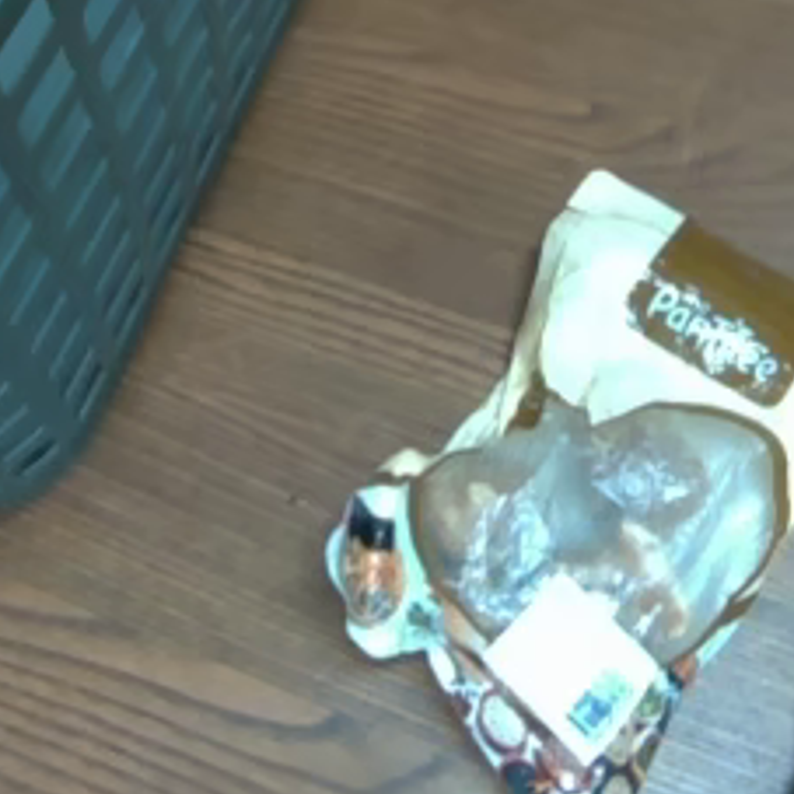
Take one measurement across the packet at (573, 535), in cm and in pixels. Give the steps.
Physical span: about 20.5 cm
Opposite edges: (454, 709), (757, 267)
Span in pixels = sqrt((757 - 454)^2 + (709 - 267)^2) = 536 px
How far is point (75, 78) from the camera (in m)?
0.306
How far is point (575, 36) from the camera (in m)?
0.540
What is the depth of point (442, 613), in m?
0.381
